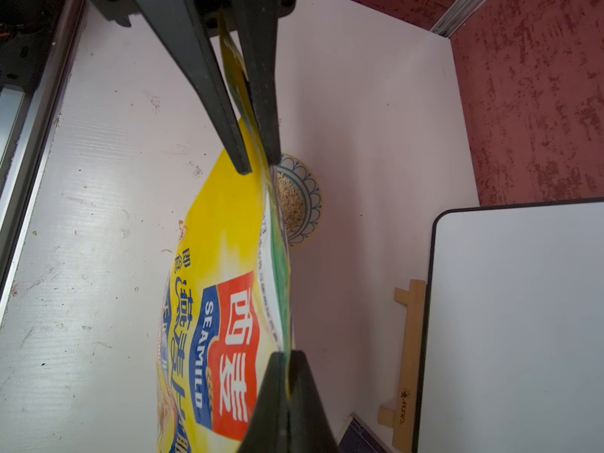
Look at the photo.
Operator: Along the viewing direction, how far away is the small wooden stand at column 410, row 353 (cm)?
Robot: 34.0 centimeters
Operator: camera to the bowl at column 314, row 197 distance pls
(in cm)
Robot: 34.4 centimeters
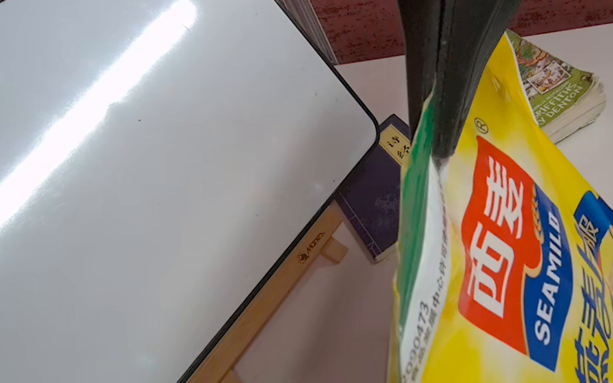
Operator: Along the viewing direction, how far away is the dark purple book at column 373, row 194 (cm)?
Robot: 50.4 centimeters
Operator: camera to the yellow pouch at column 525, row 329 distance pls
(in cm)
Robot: 13.7 centimeters
